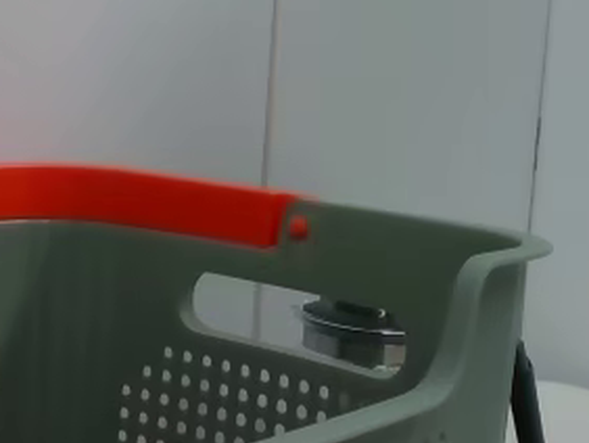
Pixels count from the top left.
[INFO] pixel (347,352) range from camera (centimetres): 63.5
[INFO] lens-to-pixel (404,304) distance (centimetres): 46.3
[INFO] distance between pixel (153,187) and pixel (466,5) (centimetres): 39.3
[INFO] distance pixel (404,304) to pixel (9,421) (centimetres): 19.2
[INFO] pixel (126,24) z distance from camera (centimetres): 60.8
